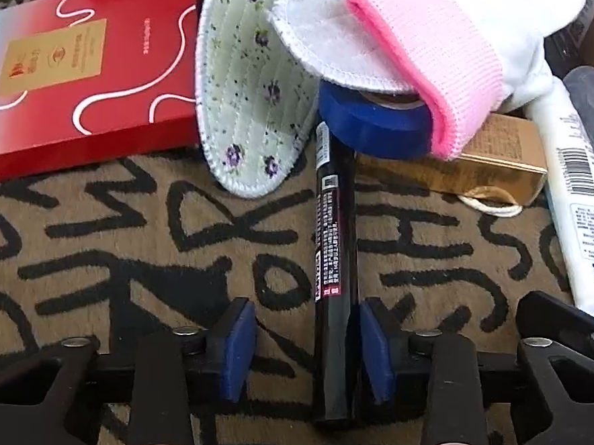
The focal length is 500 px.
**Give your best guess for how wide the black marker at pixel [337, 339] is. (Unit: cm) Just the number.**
1.4

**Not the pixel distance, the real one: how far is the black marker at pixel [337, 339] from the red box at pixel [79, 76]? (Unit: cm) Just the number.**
14.6

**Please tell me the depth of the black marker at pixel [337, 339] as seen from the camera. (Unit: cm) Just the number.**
15.0

